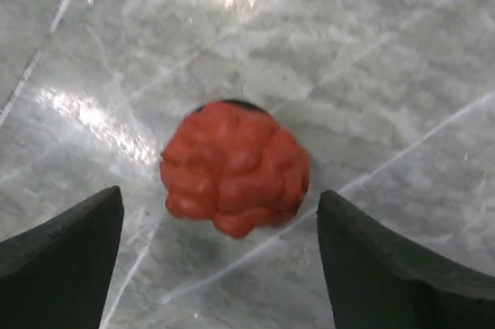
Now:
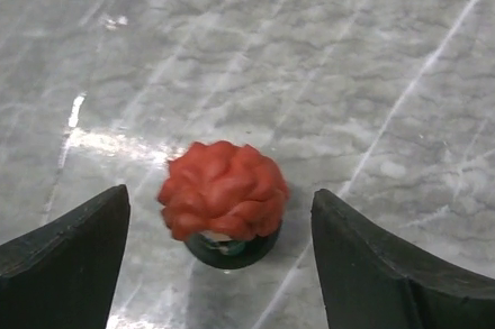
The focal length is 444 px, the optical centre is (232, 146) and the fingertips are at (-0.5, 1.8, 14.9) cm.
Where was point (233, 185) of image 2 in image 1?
[256, 188]
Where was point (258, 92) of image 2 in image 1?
[313, 33]
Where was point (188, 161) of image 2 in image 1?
[211, 135]
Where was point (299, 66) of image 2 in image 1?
[375, 21]
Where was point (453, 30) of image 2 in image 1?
out of view
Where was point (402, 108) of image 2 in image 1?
[462, 119]
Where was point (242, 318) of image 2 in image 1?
[206, 262]
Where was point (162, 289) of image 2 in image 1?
[135, 207]
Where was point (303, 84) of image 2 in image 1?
[369, 45]
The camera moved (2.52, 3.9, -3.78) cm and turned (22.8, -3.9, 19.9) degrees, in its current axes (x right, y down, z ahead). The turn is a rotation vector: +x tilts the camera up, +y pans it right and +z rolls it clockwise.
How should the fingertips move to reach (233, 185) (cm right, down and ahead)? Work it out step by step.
In image 1: (256, 188)
Lens distortion: small
Corrected for the turn = (256, 188) rotated by (-22.8, 3.9, -19.9) degrees = (339, 363)
Parallax in y = 363 - 185 = 178 px
Pixels from centre = 363 - 146 = 217 px
Depth = (focal length · move down - pixels from centre · move ahead) / parallax = (444 · 3.9 - 217 · (-3.78)) / 178 = (1731.6 - (-820.26)) / 178 = 2551.86 / 178 = 14.3 cm
Right of the camera = (x - centre x) · depth / focal length = (233 - 232) · 14.3 / 444 = 0.0 cm
Down from the camera = (y - centre y) · depth / focal length = (185 - 146) · 14.3 / 444 = 1.3 cm
From the fingertips = (right, down, depth) - fingertips = (0.0, 1.3, 14.3) - (-0.5, 1.8, 14.9) = (0.5, -0.5, -0.6) cm
Is that point where the fingertips would close? yes
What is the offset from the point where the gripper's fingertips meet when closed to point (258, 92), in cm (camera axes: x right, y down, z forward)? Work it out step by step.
In image 1: (313, 33)
Lens distortion: small
Corrected for the turn = (313, 33) rotated by (-22.8, 3.9, -19.9) degrees = (329, 183)
Parallax in y = 183 - 92 = 91 px
Pixels from centre = 183 - 146 = 37 px
Depth = (focal length · move down - pixels from centre · move ahead) / parallax = (444 · 3.9 - 37 · (-3.78)) / 91 = (1731.6 - (-139.86)) / 91 = 1871.46 / 91 = 20.6 cm
Right of the camera = (x - centre x) · depth / focal length = (258 - 232) · 20.6 / 444 = 1.2 cm
Down from the camera = (y - centre y) · depth / focal length = (92 - 146) · 20.6 / 444 = -2.5 cm
From the fingertips = (right, down, depth) - fingertips = (1.2, -2.5, 20.6) - (-0.5, 1.8, 14.9) = (1.7, -4.3, 5.7) cm
Is that point where the fingertips would close? no
